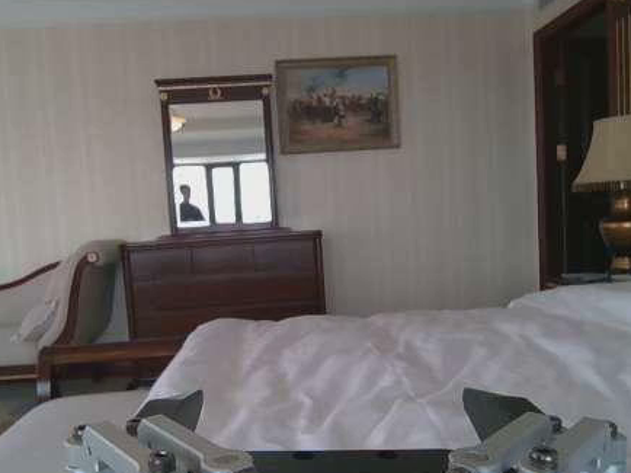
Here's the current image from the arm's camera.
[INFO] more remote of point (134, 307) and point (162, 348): Point (134, 307)
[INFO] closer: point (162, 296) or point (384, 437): Point (384, 437)
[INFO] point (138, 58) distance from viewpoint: 3.7 m
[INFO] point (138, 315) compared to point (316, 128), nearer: Point (138, 315)
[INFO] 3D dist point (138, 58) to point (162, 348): 2.5 m
